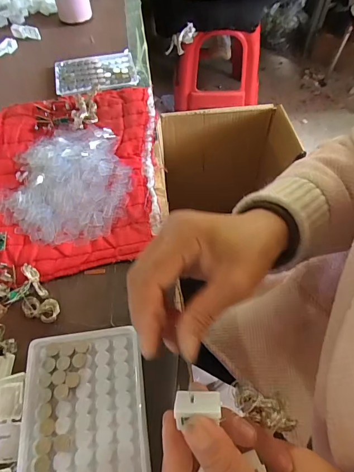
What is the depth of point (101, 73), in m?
0.543
